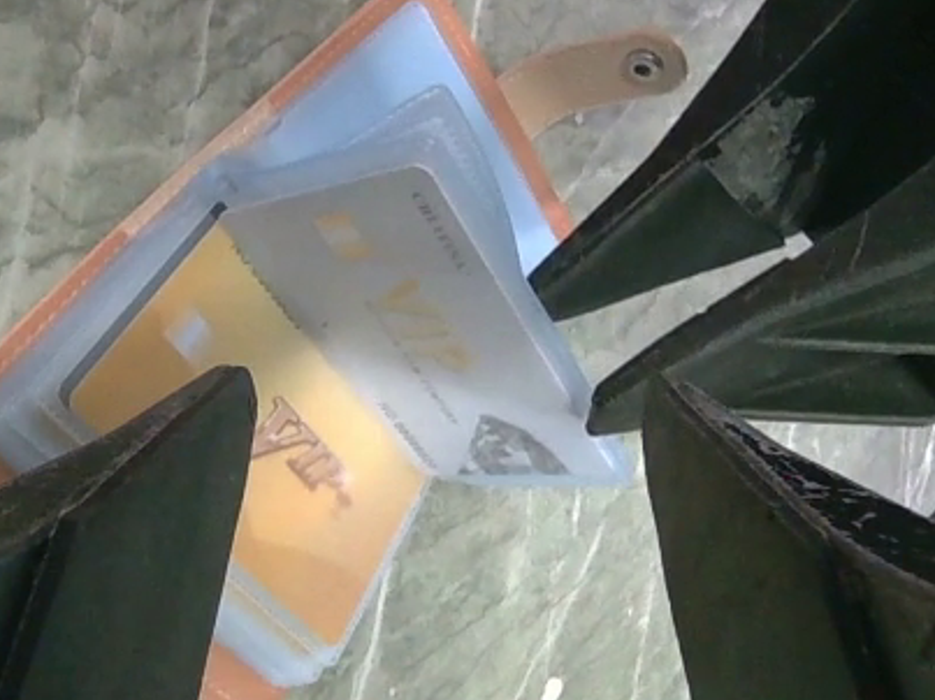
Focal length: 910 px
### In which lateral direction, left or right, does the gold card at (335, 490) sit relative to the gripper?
Left.

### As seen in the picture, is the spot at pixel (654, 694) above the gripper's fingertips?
No.

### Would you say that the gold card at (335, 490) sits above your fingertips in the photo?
No.

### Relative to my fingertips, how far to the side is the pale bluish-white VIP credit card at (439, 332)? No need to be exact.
Left: 5 mm.

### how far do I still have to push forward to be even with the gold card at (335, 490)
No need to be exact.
About 14 mm.

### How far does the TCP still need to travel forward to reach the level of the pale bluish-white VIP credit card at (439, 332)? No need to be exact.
About 27 mm.

